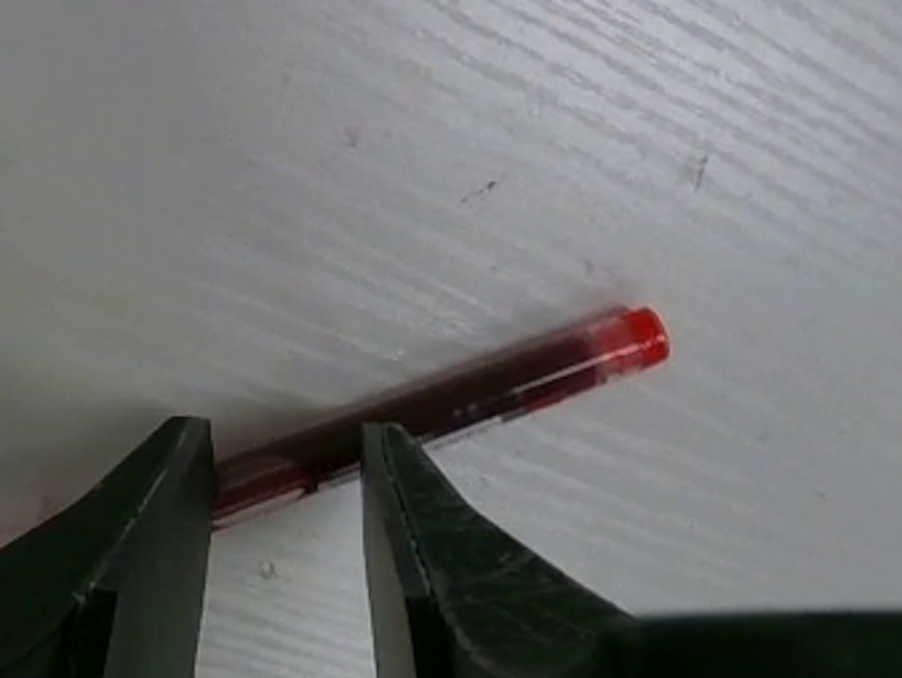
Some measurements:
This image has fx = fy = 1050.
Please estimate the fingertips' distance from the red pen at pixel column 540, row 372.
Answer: Measured from the fingertips, the red pen at pixel column 540, row 372 is 40 mm away.
